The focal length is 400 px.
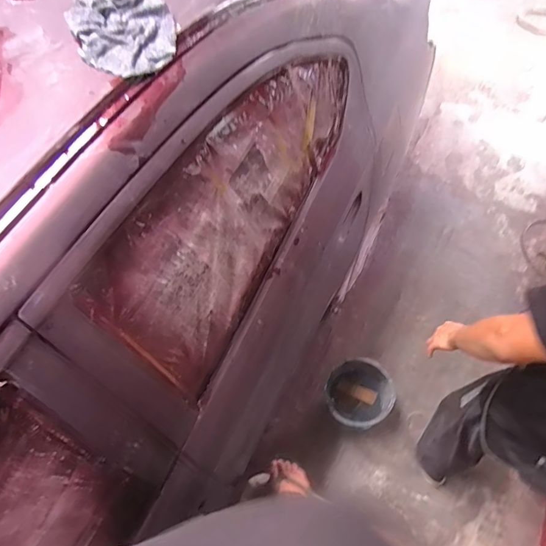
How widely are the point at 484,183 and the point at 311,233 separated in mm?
1479

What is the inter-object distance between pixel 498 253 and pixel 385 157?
1.010 meters

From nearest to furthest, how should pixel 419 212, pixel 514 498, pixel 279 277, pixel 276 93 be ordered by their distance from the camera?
pixel 276 93
pixel 279 277
pixel 514 498
pixel 419 212

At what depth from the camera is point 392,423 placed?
5.414 feet

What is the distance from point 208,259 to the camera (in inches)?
28.14

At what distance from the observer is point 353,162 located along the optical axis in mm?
1060

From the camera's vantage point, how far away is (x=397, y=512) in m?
1.495

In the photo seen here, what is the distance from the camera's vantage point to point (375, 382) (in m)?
1.558

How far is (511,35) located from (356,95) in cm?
185.3

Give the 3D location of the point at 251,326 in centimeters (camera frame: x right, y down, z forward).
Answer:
(-4.7, 12.0, 87.5)

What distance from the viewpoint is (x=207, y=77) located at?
64.3 centimetres

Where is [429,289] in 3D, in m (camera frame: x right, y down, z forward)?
(0.729, 0.079, 1.855)

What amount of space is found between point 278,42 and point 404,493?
1575mm

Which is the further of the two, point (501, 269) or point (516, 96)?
point (516, 96)

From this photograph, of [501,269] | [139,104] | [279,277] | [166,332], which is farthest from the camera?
[501,269]

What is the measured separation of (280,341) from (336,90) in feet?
1.998

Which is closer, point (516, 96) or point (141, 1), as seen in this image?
point (141, 1)

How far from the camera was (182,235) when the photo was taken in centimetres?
66.6

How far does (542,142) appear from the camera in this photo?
2059 mm

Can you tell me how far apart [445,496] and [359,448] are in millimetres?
346

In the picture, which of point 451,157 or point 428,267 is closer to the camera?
point 428,267

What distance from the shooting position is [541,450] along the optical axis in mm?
763

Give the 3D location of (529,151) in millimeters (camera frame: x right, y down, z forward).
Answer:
(1323, -626, 2058)
